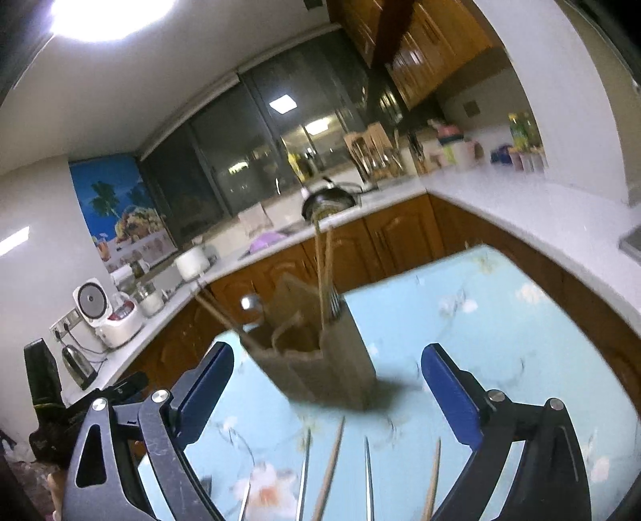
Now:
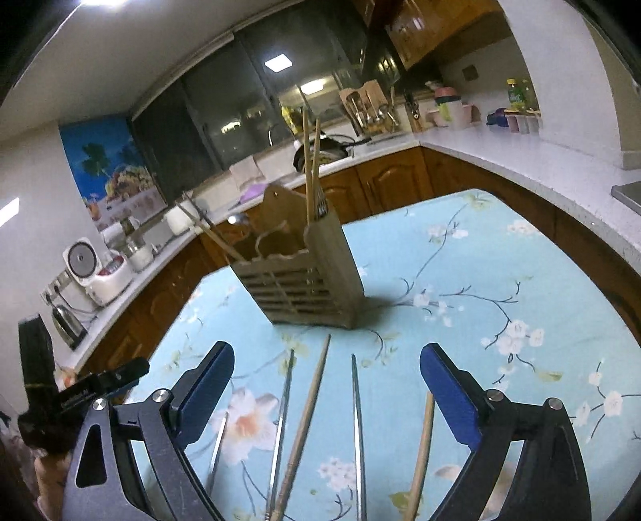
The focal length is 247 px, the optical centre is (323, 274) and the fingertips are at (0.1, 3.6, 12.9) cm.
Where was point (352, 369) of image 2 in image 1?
[365, 450]
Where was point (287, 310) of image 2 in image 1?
[303, 391]
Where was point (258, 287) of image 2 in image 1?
[274, 372]
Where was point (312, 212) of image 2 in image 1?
[327, 315]
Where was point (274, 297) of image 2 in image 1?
[290, 381]
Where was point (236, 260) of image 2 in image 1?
[252, 348]
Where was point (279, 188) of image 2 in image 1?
[291, 280]
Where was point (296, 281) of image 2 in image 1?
[311, 374]
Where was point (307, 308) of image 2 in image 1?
[322, 392]
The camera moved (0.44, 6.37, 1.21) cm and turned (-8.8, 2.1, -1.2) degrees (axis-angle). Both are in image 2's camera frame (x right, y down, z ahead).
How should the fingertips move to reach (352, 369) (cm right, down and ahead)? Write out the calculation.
Same point in image 1: (365, 450)
Lens distortion: too large to triangulate
Depth ≈ 23.1 cm
Right of the camera ≈ 2.9 cm
Down from the camera ≈ 9.4 cm
Offset = (right, down, depth) - fingertips = (2.9, 9.4, 23.1) - (0.1, 3.6, 12.9) = (2.8, 5.8, 10.2) cm
Would closing now pinch that exact spot? no
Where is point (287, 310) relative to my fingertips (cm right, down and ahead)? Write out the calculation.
Same point in image 1: (303, 391)
Lens distortion: too large to triangulate
Depth ≈ 30.8 cm
Right of the camera = (x - centre x) · depth / focal length = (287 - 323) · 30.8 / 247 = -4.5 cm
Down from the camera = (y - centre y) · depth / focal length = (310 - 274) · 30.8 / 247 = 4.5 cm
Offset = (right, down, depth) - fingertips = (-4.5, 4.5, 30.8) - (0.1, 3.6, 12.9) = (-4.6, 0.9, 17.9) cm
Would closing now pinch that exact spot? no
